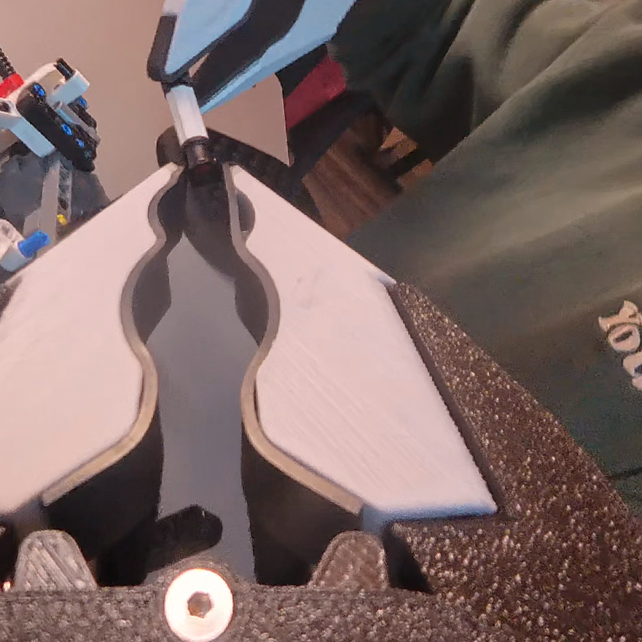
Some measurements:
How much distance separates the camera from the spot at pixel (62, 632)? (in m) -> Around 0.052 metres.
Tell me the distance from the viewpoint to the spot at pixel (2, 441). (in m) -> That's 0.068 metres.
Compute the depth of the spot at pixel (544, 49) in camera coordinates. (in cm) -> Roughly 41.2 centimetres.
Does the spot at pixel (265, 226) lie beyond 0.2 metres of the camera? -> No.
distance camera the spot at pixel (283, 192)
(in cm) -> Roughly 46.9 centimetres from the viewpoint.
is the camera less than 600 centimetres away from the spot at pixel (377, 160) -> Yes.
